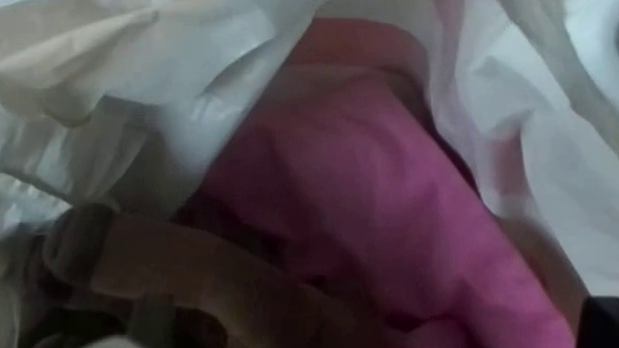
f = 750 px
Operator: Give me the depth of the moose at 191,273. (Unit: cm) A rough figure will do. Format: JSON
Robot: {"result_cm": 22}
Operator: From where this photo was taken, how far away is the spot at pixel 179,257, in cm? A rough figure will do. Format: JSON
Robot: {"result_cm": 22}
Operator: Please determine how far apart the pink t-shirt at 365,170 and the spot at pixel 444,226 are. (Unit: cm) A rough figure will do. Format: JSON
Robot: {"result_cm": 3}
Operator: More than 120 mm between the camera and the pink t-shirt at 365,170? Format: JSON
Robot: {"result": true}
